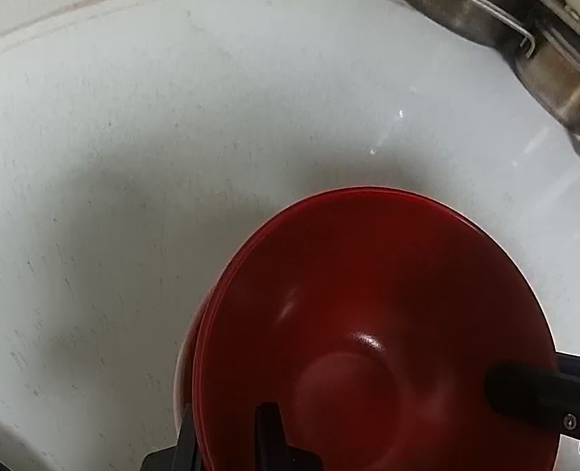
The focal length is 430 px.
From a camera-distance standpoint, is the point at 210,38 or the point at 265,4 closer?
the point at 210,38

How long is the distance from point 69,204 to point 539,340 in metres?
0.226

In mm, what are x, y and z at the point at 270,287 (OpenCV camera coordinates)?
(-6, 16, 130)

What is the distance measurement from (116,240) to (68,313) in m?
0.046

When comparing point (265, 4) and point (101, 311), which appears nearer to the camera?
point (101, 311)

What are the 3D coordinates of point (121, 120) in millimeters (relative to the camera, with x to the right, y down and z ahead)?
(-103, -76, 250)

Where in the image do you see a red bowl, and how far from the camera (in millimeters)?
(377, 350), 156 millimeters

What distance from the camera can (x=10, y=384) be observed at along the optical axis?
0.154 metres

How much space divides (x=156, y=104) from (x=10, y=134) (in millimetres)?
98

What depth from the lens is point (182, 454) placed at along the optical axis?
81 millimetres

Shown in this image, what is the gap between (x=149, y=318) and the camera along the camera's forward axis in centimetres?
18.9

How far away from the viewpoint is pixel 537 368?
11.4cm

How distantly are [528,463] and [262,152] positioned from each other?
0.218 metres

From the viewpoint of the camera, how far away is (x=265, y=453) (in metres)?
0.086

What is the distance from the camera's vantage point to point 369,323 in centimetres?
15.5

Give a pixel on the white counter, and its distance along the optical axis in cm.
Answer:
(70, 224), 20.4 cm

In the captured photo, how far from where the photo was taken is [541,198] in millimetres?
331

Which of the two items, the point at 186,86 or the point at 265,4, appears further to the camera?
the point at 265,4

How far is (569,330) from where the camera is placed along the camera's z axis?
0.264m
